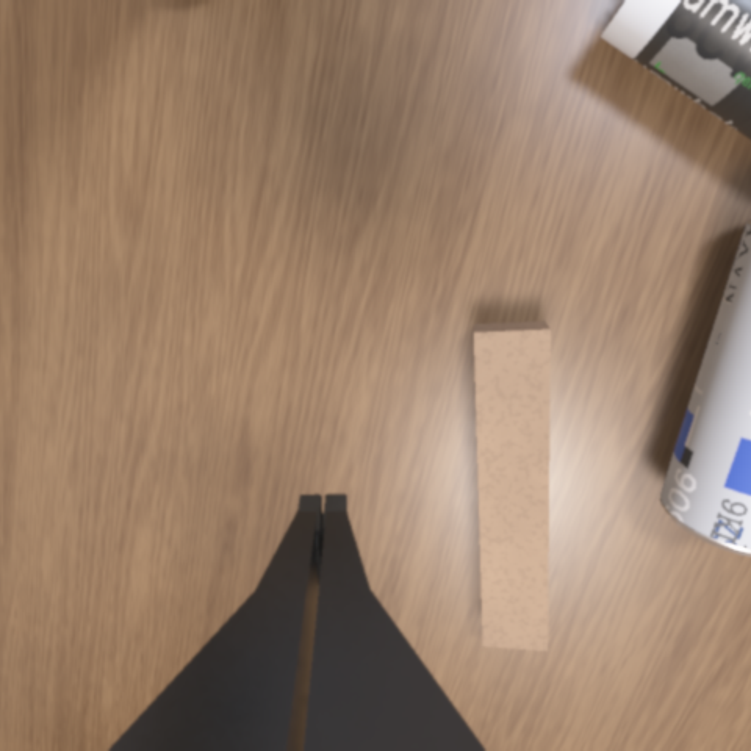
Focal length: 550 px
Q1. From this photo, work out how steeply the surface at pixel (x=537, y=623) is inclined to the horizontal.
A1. 0 deg

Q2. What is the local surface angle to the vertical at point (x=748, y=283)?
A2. 17 deg

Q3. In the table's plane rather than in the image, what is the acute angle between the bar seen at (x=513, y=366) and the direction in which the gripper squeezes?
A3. 86 deg

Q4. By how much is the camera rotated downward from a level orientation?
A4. 71 deg

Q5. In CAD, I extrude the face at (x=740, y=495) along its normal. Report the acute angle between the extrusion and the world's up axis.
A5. 24 deg

